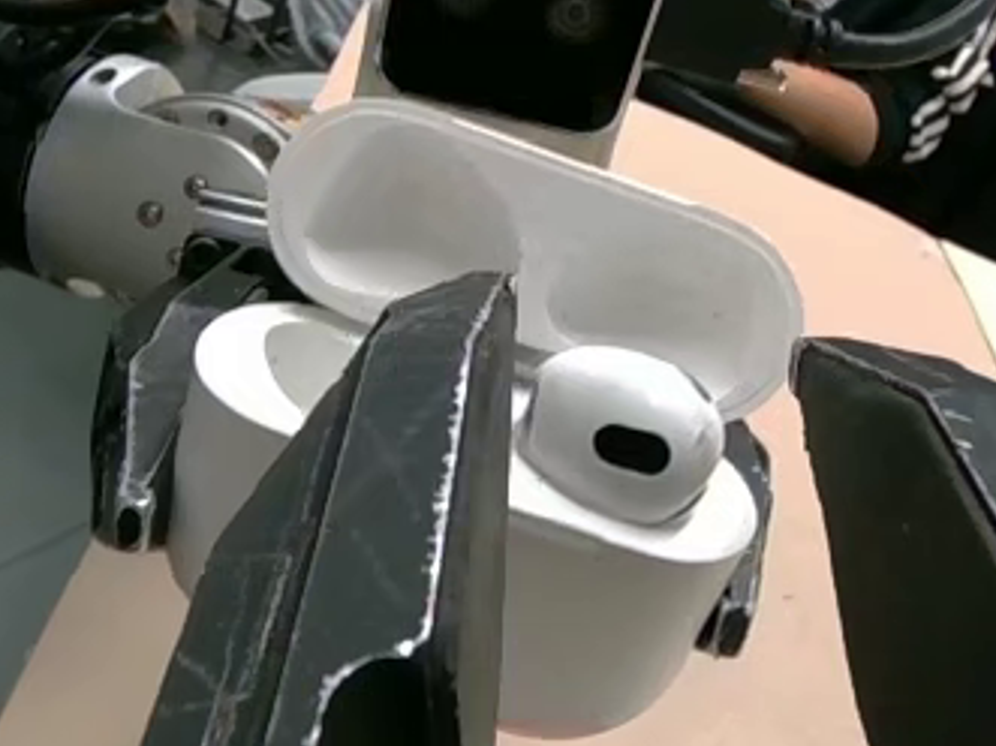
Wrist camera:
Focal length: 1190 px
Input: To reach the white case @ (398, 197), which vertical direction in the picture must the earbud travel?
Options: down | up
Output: up
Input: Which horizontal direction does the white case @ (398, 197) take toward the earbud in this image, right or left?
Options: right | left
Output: right
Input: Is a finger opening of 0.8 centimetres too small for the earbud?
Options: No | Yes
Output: Yes
